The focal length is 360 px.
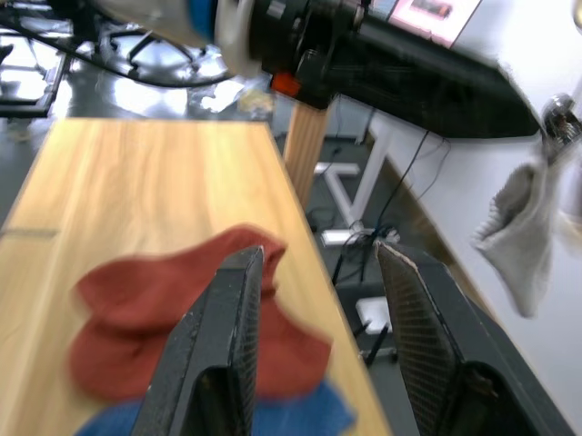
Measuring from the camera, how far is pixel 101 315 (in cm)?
26.1

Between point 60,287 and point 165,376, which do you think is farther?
point 60,287

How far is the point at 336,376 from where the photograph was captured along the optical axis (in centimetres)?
28.0

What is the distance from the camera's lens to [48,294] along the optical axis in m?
0.299

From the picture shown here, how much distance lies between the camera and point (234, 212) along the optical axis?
416 mm

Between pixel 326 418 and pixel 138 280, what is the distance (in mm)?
180

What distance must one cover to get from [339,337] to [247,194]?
215mm

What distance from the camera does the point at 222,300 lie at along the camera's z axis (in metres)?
0.071

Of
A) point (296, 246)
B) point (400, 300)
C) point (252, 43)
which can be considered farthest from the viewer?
point (296, 246)

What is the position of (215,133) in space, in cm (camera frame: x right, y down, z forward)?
(-11.8, -12.7, 54.7)

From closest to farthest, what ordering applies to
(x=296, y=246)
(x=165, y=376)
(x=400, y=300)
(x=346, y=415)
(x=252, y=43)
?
(x=165, y=376)
(x=400, y=300)
(x=252, y=43)
(x=346, y=415)
(x=296, y=246)

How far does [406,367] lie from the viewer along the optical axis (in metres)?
0.084

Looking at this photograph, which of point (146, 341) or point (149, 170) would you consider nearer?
point (146, 341)

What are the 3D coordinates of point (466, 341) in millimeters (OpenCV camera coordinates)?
(30, 22, 61)

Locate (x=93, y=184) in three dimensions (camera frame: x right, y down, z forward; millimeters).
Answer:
(-232, -37, 413)

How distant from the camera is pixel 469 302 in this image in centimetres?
6.7

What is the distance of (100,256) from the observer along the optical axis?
0.335m

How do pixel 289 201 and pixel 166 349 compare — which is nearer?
pixel 166 349

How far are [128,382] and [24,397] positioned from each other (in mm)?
72

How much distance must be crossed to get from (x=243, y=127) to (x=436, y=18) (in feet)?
2.712

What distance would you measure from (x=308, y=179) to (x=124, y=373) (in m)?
0.348

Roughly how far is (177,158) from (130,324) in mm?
278

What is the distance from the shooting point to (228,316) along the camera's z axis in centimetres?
6.7
